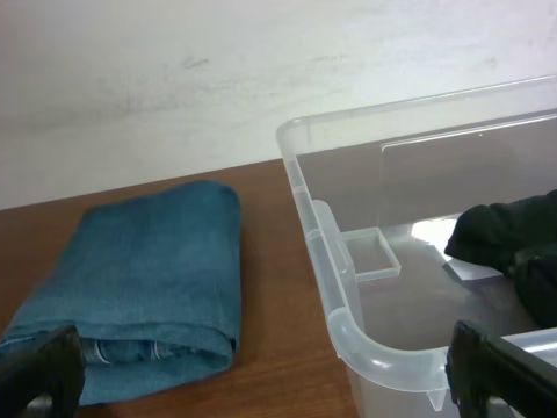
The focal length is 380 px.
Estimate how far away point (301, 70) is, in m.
0.56
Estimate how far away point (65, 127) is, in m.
0.58
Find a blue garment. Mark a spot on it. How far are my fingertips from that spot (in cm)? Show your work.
Where the fingertips would meet: pixel (265, 343), depth ≈ 9.5 cm
Blue garment: pixel (140, 286), depth ≈ 31.6 cm
Ahead = object depth - fingertip depth = 31.6 - 9.5 = 22.1 cm
Right of the fingertips ≈ -10.7 cm
Down from the fingertips ≈ 3.0 cm
Distance = √(ahead² + right² + down²) = √(22.1² + (-10.7)² + 3.0²) = 24.7 cm
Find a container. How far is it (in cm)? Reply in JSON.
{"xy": [396, 164], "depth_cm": 37.4}
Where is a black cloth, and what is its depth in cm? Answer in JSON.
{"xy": [540, 237], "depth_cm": 29.5}
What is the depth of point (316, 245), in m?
0.19
